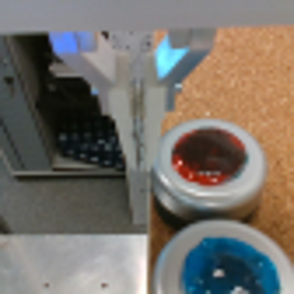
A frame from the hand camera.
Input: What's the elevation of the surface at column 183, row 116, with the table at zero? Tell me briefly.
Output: Its height is 0.0 inches.
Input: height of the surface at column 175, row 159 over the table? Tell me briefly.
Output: Its height is 1.6 inches.
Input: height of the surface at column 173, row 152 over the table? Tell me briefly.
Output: It's 1.6 inches up.
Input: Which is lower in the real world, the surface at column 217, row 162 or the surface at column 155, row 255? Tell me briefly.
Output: It's the surface at column 155, row 255.
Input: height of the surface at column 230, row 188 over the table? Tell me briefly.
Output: Its height is 1.5 inches.
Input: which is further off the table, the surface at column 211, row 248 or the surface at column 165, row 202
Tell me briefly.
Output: The surface at column 211, row 248 is higher.
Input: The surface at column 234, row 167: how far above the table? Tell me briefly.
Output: It's 1.6 inches up.
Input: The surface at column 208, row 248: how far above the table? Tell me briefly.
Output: Its height is 1.8 inches.
